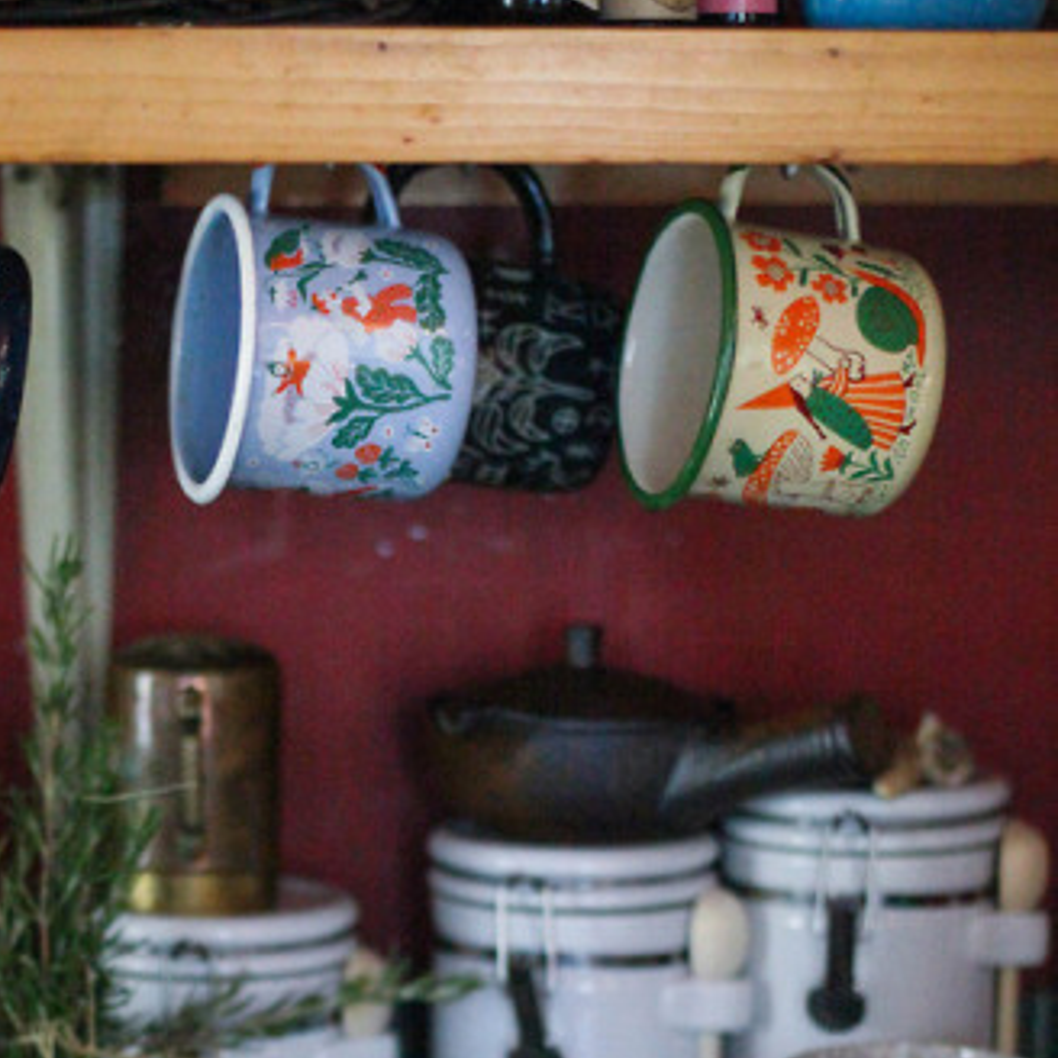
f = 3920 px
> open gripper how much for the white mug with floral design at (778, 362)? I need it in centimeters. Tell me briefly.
roughly 10 cm
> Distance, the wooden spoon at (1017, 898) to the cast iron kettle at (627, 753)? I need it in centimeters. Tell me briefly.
15 cm
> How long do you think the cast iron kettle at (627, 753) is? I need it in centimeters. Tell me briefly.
It's about 16 cm long.
